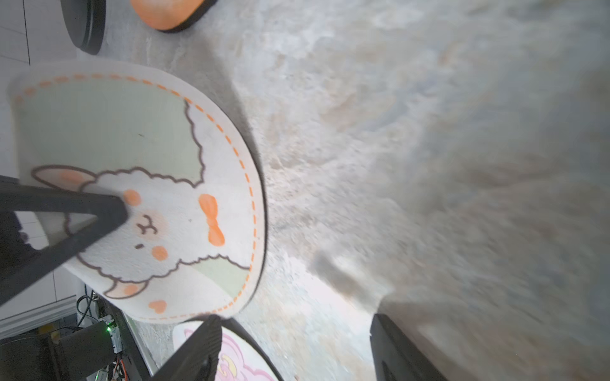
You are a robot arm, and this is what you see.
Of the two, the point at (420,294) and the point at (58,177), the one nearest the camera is the point at (420,294).
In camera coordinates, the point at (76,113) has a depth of 11.2 centimetres.
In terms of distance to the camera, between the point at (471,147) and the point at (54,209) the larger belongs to the point at (54,209).
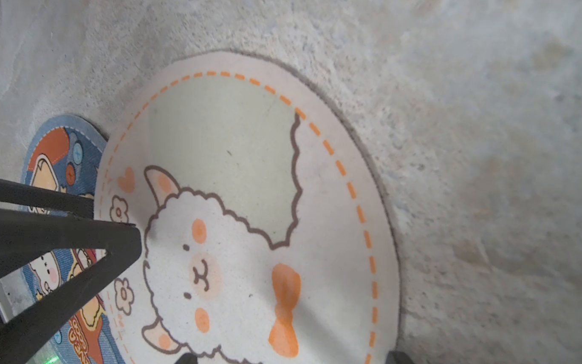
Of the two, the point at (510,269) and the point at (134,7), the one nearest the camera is the point at (510,269).
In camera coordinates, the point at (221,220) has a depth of 13.3 centimetres.
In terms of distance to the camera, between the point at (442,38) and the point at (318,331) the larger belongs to the point at (318,331).
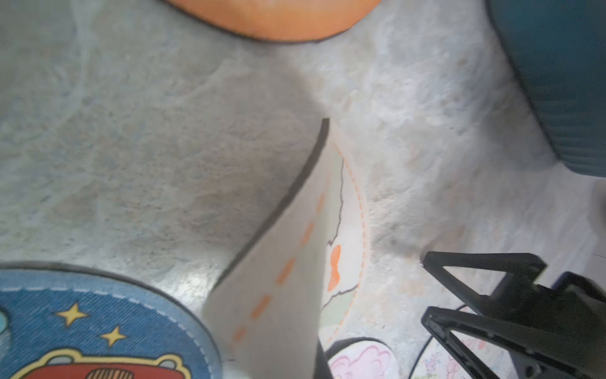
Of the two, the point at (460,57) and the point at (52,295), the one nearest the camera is the point at (52,295).
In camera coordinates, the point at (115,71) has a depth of 8.5 centimetres.
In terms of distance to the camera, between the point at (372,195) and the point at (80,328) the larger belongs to the point at (372,195).
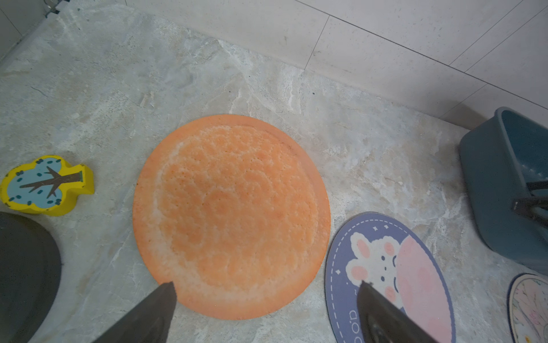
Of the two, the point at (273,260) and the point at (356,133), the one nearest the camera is the point at (273,260).
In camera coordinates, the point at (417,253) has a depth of 24.9 centimetres.
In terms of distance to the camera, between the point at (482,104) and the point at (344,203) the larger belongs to the point at (482,104).
